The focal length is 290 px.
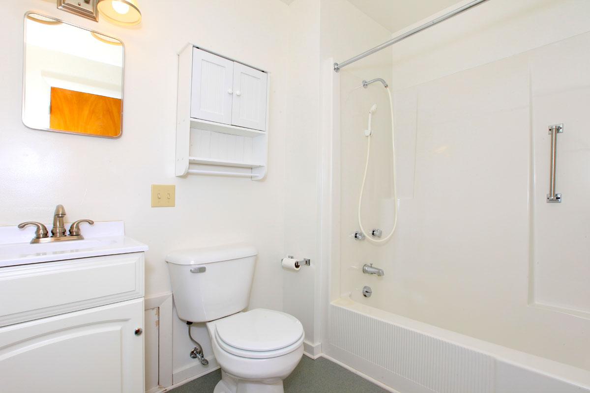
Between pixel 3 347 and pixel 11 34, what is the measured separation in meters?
1.13

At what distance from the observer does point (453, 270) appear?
75.5 inches

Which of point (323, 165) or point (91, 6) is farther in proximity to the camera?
point (323, 165)

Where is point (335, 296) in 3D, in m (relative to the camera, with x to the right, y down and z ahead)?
(0.25, 0.62, 1.82)

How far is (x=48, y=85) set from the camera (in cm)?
120

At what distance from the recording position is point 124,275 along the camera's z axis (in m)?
1.04

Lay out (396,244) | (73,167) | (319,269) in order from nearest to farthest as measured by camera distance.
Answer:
(73,167) → (319,269) → (396,244)

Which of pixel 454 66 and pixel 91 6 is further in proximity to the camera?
pixel 454 66

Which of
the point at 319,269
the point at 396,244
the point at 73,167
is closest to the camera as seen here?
the point at 73,167

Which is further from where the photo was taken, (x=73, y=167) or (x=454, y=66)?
(x=454, y=66)

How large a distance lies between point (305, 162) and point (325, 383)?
1.26m

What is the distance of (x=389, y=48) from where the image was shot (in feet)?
7.68

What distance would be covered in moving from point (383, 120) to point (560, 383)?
1745 millimetres

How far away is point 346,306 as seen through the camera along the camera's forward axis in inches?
67.9

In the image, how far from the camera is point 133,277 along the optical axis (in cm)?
107

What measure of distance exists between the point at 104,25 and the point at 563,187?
2.41 meters

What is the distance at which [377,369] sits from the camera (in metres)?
1.55

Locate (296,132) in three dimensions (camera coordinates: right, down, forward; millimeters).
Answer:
(11, -429, 1963)

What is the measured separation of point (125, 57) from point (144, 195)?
652mm

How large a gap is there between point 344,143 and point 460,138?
77cm

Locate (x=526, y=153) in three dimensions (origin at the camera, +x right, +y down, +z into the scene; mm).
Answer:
(1321, -246, 1678)

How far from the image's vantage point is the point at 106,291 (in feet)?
3.30

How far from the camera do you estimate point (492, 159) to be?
5.92ft
